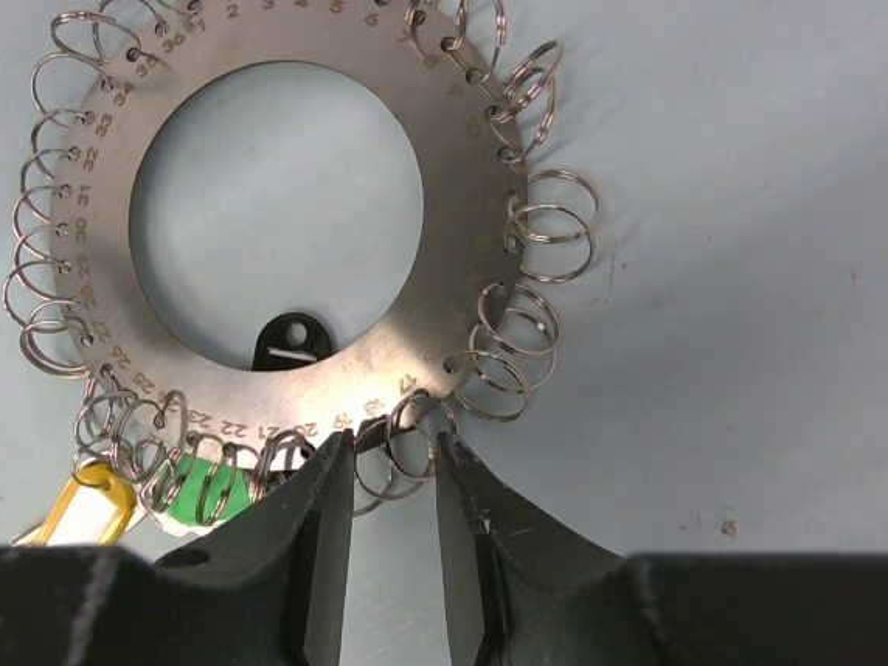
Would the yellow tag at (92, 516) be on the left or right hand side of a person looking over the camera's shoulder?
left
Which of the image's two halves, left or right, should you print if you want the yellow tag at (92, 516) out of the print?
right
